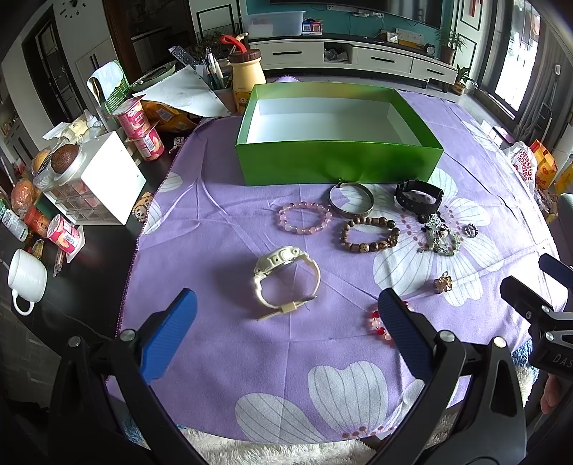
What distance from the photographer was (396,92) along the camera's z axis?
325mm

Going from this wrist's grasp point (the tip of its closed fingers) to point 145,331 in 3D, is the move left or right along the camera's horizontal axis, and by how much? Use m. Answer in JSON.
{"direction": "left", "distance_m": 0.056}

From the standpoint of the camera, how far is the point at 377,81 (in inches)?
60.18

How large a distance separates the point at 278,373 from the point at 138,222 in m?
0.28

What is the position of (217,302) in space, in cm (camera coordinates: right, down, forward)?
(-7.3, 8.0, 21.5)

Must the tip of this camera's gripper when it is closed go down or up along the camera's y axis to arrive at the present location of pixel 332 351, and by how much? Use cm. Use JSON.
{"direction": "down", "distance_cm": 8.5}

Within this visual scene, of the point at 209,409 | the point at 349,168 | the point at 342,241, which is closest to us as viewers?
the point at 209,409

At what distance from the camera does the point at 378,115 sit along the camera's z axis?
15.25 inches

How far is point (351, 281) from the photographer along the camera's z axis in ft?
0.73

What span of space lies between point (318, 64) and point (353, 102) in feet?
5.12

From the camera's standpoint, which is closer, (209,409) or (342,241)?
(209,409)

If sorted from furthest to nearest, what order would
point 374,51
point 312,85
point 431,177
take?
point 374,51 > point 312,85 > point 431,177

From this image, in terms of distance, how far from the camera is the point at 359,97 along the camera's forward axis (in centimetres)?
36.1

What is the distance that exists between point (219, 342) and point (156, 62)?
3.59m

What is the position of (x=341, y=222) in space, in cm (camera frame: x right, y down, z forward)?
(6.6, -0.6, 26.1)

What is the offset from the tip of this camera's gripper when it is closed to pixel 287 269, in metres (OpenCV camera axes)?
(0.001, 0.011, 0.102)

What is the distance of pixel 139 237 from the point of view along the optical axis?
26.2 cm

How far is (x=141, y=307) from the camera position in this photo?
0.691 feet

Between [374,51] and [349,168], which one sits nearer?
[349,168]

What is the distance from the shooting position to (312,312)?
0.21 m

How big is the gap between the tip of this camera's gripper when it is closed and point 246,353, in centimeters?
11.1

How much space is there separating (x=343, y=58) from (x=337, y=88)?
5.454 ft

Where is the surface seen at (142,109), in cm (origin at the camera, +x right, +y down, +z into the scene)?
(-25.9, -21.1, 29.0)

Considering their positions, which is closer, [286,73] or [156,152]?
[156,152]

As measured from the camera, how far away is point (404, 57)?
1.30 m

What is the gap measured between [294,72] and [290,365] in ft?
6.54

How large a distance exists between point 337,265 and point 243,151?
0.17m
